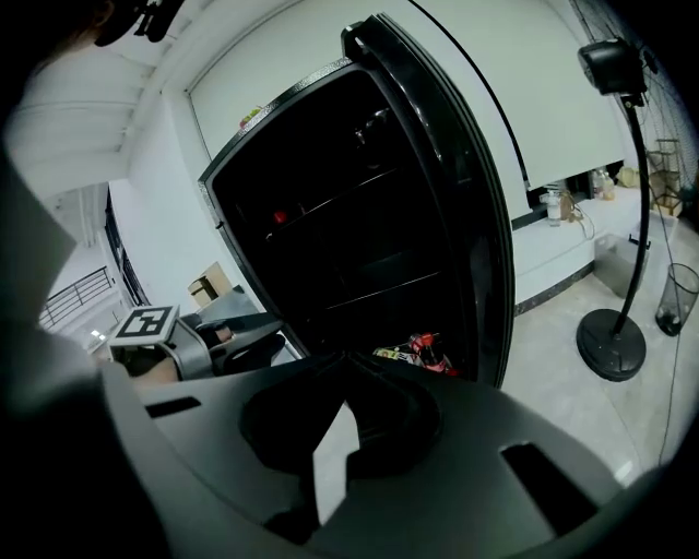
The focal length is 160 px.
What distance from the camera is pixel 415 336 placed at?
2.001 ft

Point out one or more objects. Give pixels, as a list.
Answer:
- shelf [377, 289]

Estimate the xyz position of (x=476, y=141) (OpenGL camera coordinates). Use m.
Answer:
(0.119, 0.125, -0.106)

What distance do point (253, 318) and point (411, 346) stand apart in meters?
0.60

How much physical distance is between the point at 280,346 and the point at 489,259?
0.29 meters

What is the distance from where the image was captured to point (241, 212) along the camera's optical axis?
0.948 ft

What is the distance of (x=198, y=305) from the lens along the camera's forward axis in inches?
37.28

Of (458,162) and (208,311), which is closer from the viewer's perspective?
(458,162)

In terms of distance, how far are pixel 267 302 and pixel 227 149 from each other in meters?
0.29

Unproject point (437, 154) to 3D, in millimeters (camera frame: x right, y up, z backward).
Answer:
(90, 123, -135)

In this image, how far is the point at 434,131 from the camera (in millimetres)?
121

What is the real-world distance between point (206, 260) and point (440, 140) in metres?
1.32

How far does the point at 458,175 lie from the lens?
132 millimetres

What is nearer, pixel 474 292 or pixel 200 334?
pixel 200 334

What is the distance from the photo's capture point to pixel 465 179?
0.13 m

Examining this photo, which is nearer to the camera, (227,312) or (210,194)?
(210,194)

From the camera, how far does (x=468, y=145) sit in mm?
111

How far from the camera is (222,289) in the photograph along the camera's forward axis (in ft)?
3.14
